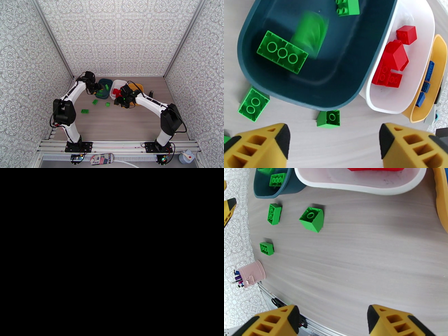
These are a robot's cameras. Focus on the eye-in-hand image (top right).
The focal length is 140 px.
* **the dark teal tub at x=380, y=14 forward offset from fingertips along the approach axis:** 15.8 cm
* **EE-frame vertical error the dark teal tub at x=380, y=14:** up 6.1 cm
* **left or right from the jaws to the dark teal tub at x=380, y=14:** right
